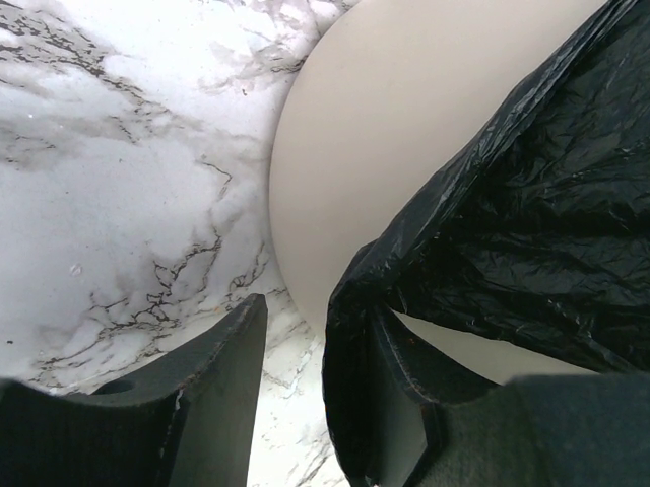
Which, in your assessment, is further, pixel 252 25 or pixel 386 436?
pixel 252 25

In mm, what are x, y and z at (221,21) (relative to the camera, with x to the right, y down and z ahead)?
(-41, -87, 174)

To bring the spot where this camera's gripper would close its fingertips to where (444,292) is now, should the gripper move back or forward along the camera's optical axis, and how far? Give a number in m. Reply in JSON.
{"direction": "back", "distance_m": 0.023}

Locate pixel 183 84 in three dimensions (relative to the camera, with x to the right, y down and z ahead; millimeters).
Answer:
(-53, -60, 167)

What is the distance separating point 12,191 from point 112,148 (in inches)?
1.29

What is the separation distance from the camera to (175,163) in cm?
17.0

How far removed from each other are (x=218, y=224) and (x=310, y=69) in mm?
76

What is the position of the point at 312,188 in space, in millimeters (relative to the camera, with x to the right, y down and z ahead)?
(-5, -22, 176)

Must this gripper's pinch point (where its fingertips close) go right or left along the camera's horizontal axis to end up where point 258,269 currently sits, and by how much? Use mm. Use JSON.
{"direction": "left", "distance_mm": 27}

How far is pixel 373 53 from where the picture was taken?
6.18 inches

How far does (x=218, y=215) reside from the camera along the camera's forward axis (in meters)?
0.187

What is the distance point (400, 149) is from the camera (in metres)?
0.146

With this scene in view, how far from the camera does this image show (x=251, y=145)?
0.193 metres

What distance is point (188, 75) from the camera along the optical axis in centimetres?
16.7

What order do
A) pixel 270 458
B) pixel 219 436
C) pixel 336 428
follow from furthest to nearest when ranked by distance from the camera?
pixel 270 458 → pixel 336 428 → pixel 219 436

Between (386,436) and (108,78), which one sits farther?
(108,78)

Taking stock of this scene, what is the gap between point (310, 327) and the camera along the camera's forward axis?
237 millimetres

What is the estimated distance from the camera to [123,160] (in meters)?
0.156

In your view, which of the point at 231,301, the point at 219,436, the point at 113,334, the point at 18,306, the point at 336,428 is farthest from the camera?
the point at 231,301

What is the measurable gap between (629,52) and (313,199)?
0.112 metres

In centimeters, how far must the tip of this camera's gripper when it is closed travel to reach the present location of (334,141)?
6.2

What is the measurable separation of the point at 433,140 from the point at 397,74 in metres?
0.029

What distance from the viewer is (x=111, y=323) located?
0.162 m

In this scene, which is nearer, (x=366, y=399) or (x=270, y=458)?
(x=366, y=399)

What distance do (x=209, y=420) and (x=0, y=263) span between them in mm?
101

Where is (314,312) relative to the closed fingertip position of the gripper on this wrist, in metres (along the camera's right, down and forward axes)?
(-0.001, 0.012, 0.059)

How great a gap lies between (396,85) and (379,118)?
1.2 cm
